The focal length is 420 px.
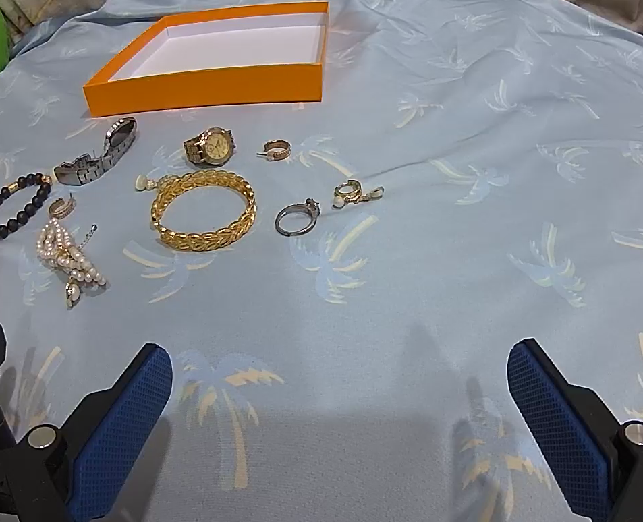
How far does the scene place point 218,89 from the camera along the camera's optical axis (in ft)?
0.985

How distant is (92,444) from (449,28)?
0.480 meters

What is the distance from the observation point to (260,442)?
0.135 m

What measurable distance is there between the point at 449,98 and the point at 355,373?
0.805 feet

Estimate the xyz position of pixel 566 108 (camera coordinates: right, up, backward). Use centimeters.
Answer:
(21.4, 13.1, -30.4)

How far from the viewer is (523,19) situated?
1.348ft

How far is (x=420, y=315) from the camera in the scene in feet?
0.558

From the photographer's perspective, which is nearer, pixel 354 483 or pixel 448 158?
pixel 354 483

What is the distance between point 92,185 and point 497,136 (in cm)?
27.9

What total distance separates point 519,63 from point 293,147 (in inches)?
10.14

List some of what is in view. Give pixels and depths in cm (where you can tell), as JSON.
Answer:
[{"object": "silver ring", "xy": [296, 216]}, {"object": "orange box", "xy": [202, 92], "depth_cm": 30.1}, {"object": "gold bangle", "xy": [202, 208]}, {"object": "gold watch", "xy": [211, 146], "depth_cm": 24.4}]

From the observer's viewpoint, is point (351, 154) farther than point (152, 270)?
Yes

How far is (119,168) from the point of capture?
0.836 feet

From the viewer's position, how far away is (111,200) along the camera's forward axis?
231 mm

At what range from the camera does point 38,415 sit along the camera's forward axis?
0.137 meters

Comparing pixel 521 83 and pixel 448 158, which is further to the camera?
pixel 521 83

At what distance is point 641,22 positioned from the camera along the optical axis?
1.501 ft

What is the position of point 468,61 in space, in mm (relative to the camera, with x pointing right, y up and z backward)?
(140, 190, -351)
